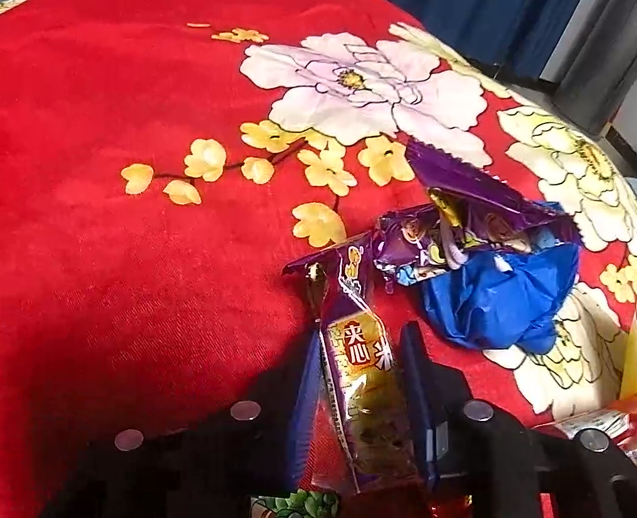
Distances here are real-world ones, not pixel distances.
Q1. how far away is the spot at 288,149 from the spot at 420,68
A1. 15.2 centimeters

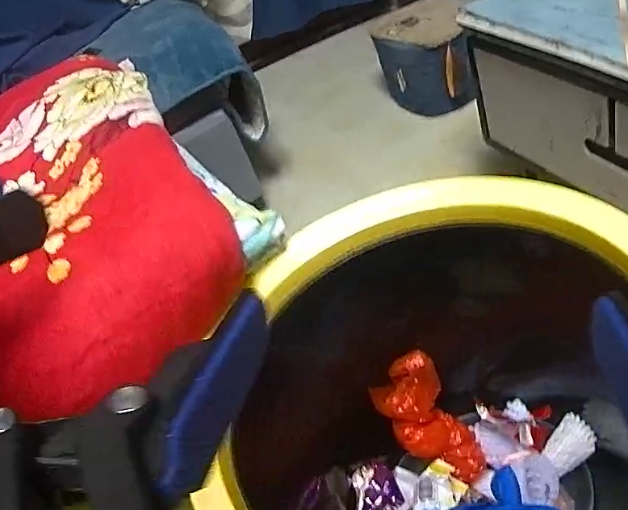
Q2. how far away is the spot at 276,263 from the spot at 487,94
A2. 64.3 centimeters

